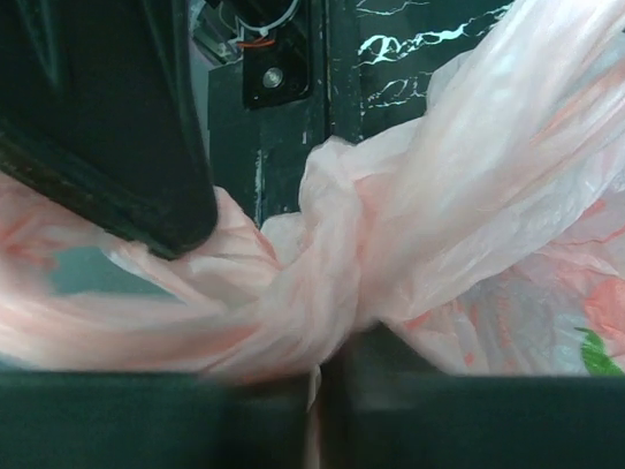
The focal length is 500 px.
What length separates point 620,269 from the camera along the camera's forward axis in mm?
247

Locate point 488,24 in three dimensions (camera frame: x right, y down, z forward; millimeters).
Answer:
(137, -163, 376)

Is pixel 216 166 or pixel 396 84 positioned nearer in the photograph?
pixel 396 84

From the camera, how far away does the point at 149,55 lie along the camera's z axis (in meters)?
0.080

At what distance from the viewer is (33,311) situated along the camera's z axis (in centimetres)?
7.7

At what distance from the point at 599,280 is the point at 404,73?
0.750ft

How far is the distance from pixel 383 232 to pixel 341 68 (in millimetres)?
348

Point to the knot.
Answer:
(314, 282)

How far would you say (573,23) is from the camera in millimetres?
97

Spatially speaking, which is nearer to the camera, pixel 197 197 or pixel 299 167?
pixel 197 197

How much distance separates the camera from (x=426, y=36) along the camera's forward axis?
1.309ft

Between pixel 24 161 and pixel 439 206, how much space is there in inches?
3.19

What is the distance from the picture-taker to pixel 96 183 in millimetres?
73

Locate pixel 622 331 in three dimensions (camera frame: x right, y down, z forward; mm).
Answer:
(164, 51, 255)

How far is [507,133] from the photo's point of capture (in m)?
0.107

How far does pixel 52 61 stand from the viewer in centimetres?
6.5

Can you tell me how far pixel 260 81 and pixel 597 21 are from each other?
1.297ft

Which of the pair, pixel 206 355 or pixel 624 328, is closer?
pixel 206 355
